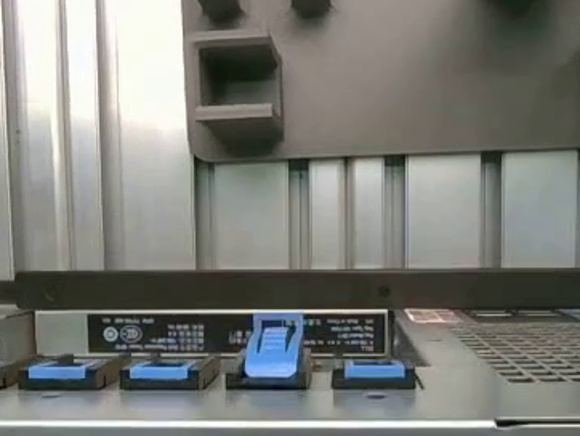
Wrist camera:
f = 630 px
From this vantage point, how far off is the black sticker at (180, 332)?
255mm
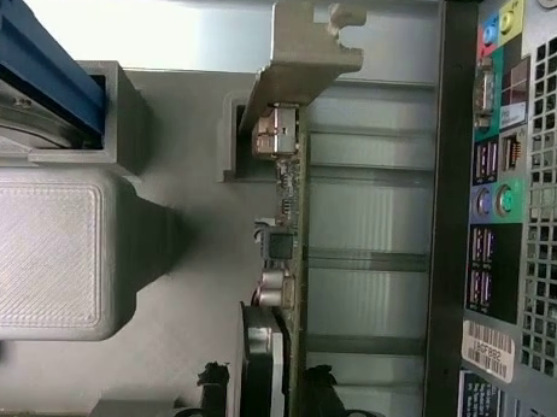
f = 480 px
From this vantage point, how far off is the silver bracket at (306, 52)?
99mm
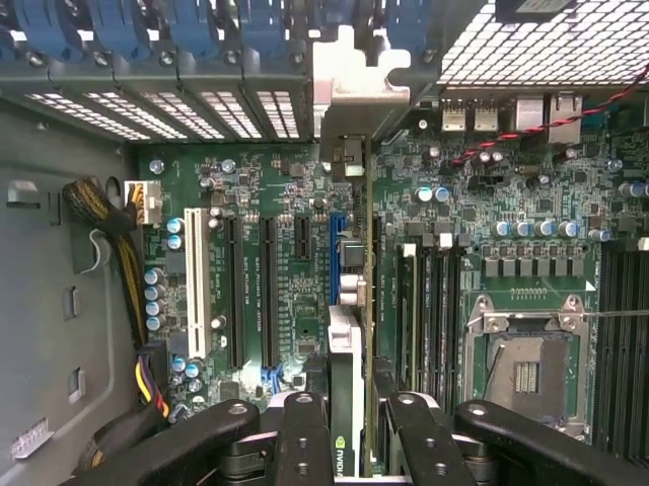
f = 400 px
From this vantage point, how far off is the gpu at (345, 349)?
135mm
